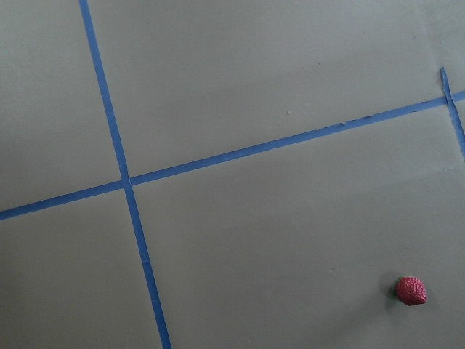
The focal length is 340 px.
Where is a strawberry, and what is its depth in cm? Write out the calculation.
Position in the image: (410, 291)
Edges: (408, 276), (412, 304)
Size in the image = √((412 - 408)² + (304 - 276)²) = 28 px
Actual size ≈ 3.0 cm
Depth = focal length × actual size / size in the image = 340 × 3.0 / 28 = 36.4 cm
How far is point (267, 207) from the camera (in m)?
0.40
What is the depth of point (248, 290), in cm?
38.9
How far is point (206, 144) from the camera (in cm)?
40.0
